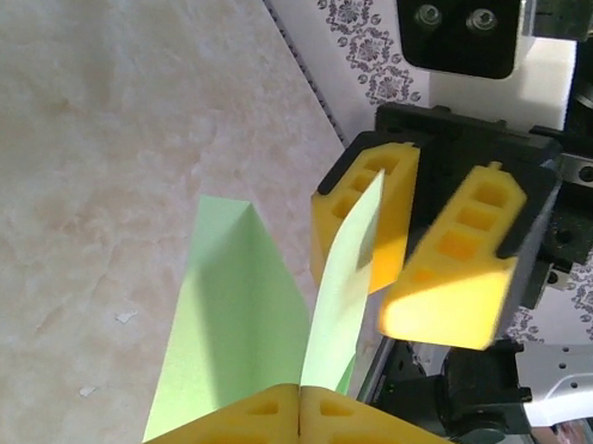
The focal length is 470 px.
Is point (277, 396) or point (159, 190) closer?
point (277, 396)

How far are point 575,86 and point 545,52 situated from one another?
62 mm

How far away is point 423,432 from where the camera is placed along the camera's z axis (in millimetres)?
71

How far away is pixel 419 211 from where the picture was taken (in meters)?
0.184

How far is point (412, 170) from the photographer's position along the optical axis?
16.8 centimetres

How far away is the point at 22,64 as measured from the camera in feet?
1.033

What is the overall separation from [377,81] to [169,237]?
1.462 feet

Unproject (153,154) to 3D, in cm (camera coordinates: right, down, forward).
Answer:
(-11.4, -5.3, 37.9)

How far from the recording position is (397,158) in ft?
0.551

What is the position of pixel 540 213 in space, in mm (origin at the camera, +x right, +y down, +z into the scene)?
(73, -2, 141)

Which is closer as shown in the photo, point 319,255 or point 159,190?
point 319,255

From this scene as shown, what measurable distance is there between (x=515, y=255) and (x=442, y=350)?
0.584m

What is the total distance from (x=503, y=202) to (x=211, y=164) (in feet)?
1.050

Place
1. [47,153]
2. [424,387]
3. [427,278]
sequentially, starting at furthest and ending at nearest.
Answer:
[424,387], [47,153], [427,278]

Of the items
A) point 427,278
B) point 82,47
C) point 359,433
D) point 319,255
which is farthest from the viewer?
point 82,47

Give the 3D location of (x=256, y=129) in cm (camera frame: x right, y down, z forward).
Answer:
(-4.2, -9.8, 50.9)

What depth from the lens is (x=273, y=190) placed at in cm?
49.2

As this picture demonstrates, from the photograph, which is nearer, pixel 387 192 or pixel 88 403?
pixel 387 192

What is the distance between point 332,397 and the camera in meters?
0.084

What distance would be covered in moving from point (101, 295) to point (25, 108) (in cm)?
13.1

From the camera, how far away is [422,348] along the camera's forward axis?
2.046ft

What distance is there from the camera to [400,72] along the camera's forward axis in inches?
26.38

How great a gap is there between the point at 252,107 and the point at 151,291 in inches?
10.33
